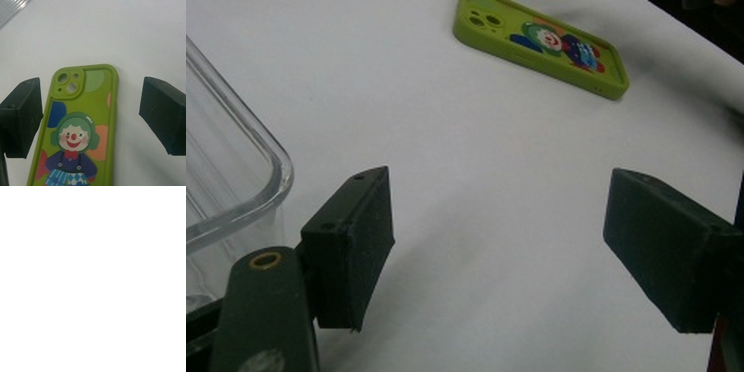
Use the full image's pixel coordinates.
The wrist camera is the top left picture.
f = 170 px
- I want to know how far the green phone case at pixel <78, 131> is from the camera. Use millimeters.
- about 157 mm
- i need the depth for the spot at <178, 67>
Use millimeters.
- about 169 mm
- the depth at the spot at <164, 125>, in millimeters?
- about 87 mm
